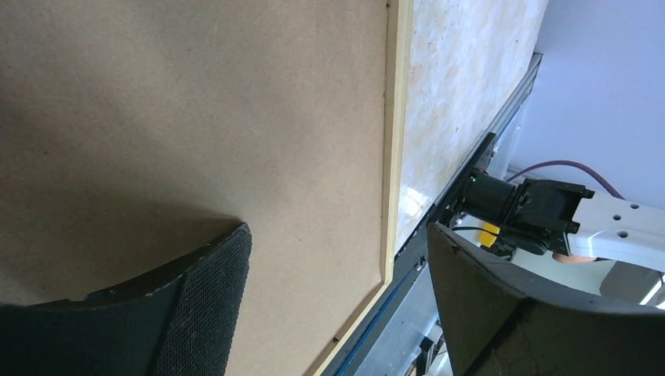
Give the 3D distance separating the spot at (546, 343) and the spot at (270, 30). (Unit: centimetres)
12.7 cm.
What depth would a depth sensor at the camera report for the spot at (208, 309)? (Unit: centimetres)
10.2 cm.
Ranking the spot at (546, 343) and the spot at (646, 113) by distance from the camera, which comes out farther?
The spot at (646, 113).
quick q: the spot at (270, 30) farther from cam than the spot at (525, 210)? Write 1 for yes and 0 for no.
0
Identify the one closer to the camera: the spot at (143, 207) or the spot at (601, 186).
The spot at (143, 207).
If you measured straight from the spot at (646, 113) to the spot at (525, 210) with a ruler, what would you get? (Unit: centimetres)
35.7 cm.
